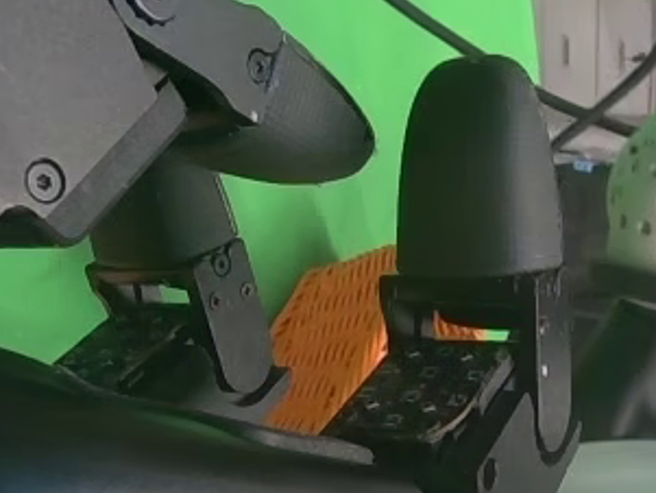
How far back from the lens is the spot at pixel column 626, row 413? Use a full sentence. The spot at pixel column 626, row 413 has a depth from the camera of 324 mm.
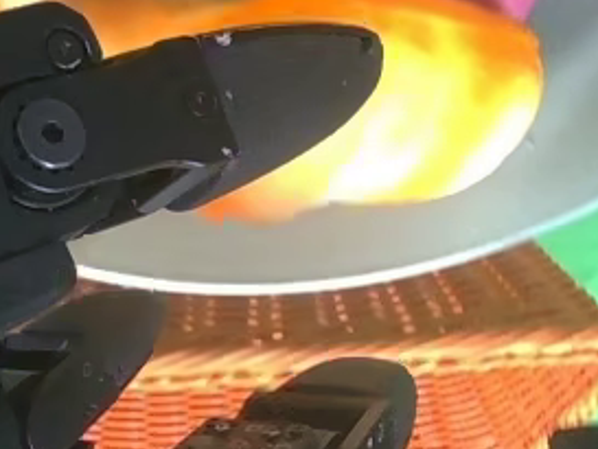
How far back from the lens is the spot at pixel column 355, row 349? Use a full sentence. The spot at pixel column 355, row 349 has a depth from the camera of 294 mm.
